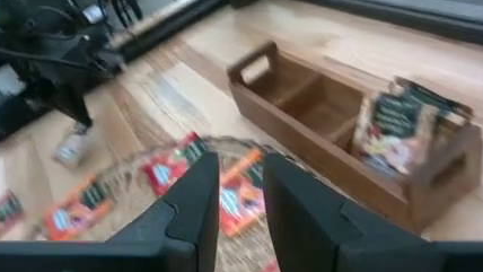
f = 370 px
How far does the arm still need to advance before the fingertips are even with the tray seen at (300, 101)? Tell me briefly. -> Close to 265 millimeters.
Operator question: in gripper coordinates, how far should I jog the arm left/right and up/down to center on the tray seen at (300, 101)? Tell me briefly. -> Move 87 millimeters to the right and 79 millimeters down.
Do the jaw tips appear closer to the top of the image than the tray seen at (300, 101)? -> No.
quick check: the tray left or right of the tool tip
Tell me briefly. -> Right for the tray.
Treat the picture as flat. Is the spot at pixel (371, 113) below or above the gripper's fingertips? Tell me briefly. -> In the picture, the spot at pixel (371, 113) is above the gripper's fingertips.
